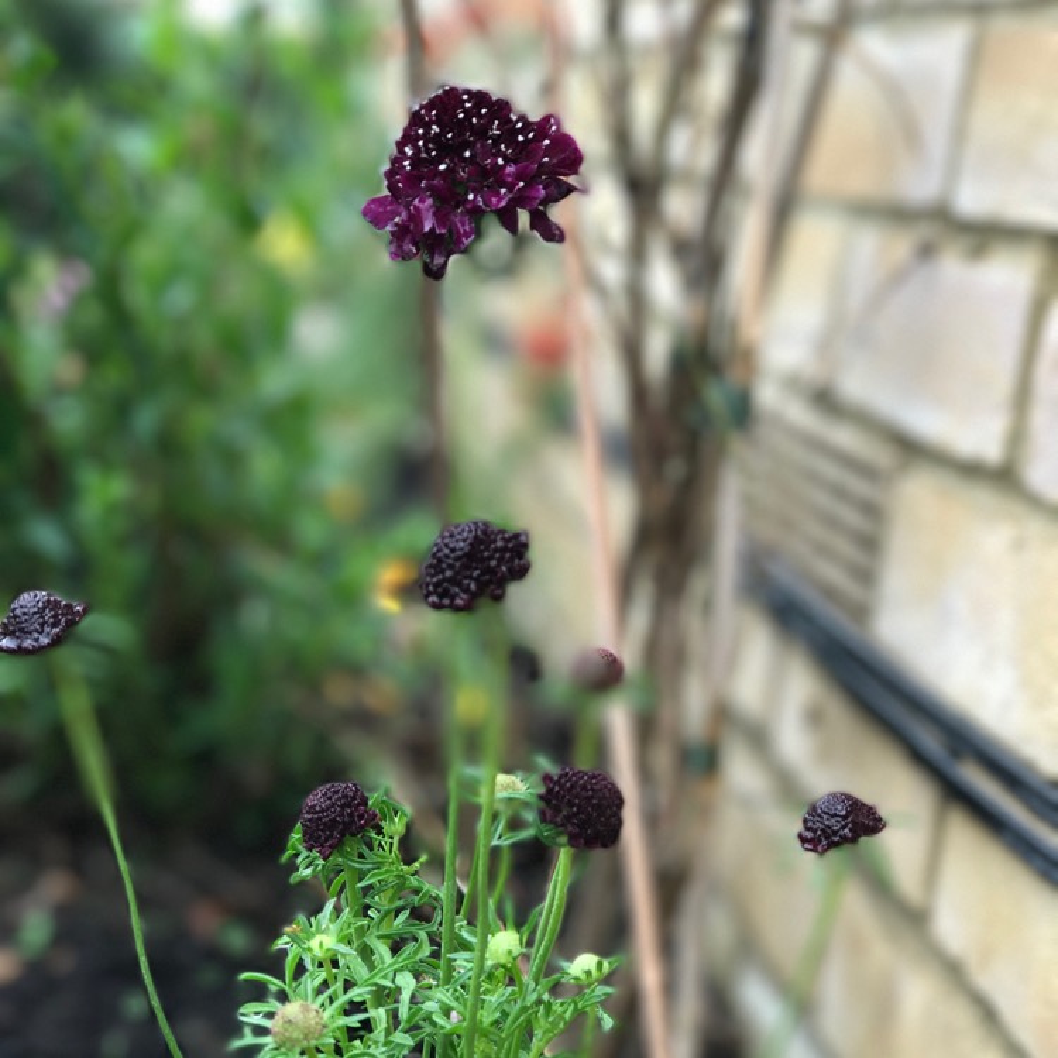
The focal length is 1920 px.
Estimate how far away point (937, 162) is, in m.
0.73
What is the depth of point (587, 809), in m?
0.51
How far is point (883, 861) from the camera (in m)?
0.75
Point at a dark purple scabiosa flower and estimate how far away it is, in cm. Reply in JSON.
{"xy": [471, 177], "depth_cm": 49.1}
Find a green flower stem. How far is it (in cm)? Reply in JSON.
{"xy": [552, 914], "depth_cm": 52.2}
